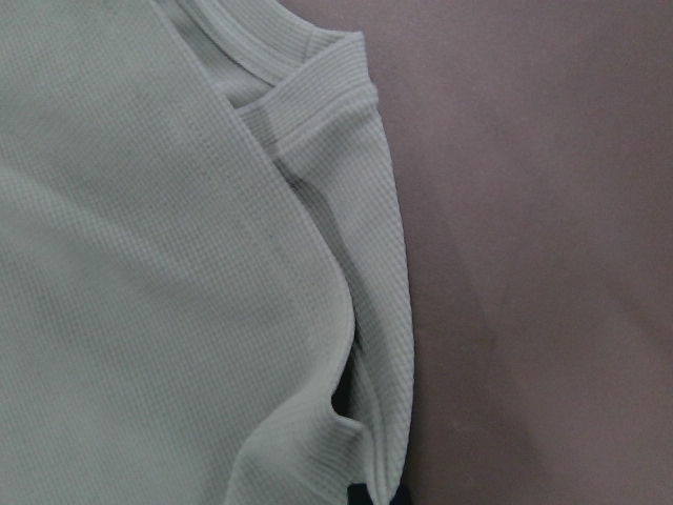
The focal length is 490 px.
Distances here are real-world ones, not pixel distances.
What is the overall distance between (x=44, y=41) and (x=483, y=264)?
18.4 cm

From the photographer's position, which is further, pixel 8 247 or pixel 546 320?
pixel 8 247

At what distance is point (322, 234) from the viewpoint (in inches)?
6.82

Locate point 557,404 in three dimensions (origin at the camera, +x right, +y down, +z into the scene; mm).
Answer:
(73, 51, 161)

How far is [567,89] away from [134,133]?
152 mm

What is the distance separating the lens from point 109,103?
17.8cm

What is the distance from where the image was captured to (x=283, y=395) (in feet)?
0.559

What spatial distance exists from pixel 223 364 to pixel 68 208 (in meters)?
0.081

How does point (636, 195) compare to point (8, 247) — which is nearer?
point (636, 195)

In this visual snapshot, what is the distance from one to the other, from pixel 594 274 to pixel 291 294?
0.102m

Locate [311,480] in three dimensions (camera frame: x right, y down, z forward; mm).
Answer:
(-9, 75, 159)

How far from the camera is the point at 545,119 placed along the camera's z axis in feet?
0.540

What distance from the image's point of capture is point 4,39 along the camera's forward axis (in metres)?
0.185

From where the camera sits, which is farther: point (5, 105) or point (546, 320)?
point (5, 105)

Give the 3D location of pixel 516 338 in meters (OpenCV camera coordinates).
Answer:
(0.060, 0.029, 0.164)

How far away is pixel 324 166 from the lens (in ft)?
0.570

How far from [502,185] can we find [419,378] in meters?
0.072

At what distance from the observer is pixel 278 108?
17.7 cm

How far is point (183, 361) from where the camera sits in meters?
0.177

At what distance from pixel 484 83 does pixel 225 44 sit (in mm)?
95

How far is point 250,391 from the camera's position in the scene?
17.3 cm
